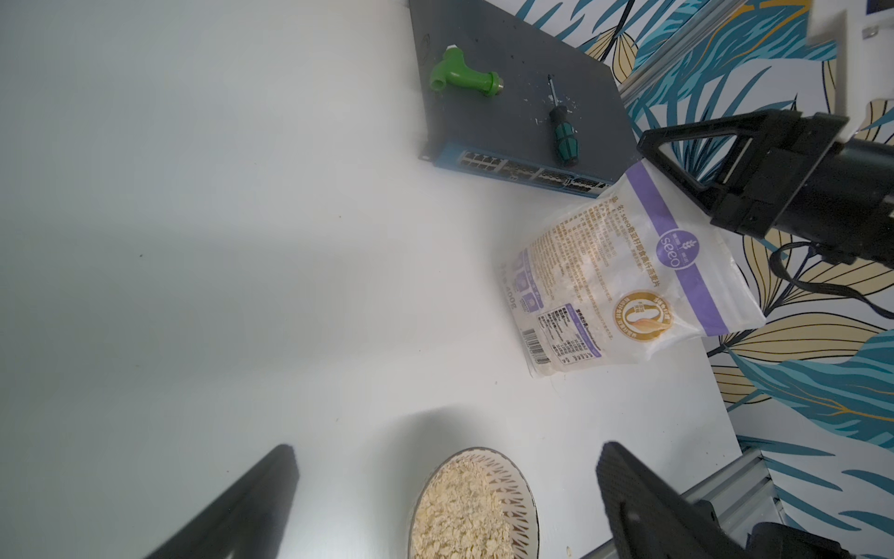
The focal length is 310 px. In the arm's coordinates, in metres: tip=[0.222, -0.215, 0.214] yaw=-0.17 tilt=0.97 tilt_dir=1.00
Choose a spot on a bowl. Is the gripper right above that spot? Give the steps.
Bowl: pixel (504, 474)
Spot straight below the gripper: (323, 431)
Error right in the picture ≈ 0.143 m
Error up in the picture ≈ -0.032 m
Picture right, in the arm's axes = (cos(yaw), sin(yaw)) = (cos(-0.17), sin(-0.17)) = (0.986, -0.169)
Picture up, in the arm's axes = (-sin(yaw), cos(yaw)) = (0.169, 0.986)
Move = error right × picture right + error up × picture up = 0.143 × (0.986, -0.169) + (-0.032) × (0.169, 0.986) = (0.136, -0.056) m
Target = tip + move = (0.222, -0.215) + (0.136, -0.056) = (0.358, -0.271) m
Length of the move = √(0.136² + (-0.056)²) = 0.147 m
Lined up (within 0.02 m)? 0.147 ≥ 0.02, so no
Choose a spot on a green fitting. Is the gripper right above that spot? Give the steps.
Green fitting: pixel (451, 71)
Spot straight below the gripper: (323, 431)
Error right in the picture ≈ 0.082 m
Error up in the picture ≈ 0.373 m
Picture right, in the arm's axes = (cos(yaw), sin(yaw)) = (cos(-0.17), sin(-0.17)) = (0.986, -0.169)
Picture up, in the arm's axes = (-sin(yaw), cos(yaw)) = (0.169, 0.986)
Move = error right × picture right + error up × picture up = 0.082 × (0.986, -0.169) + 0.373 × (0.169, 0.986) = (0.144, 0.354) m
Target = tip + move = (0.222, -0.215) + (0.144, 0.354) = (0.366, 0.139) m
Length of the move = √(0.144² + 0.354²) = 0.382 m
Lined up (within 0.02 m)? 0.382 ≥ 0.02, so no
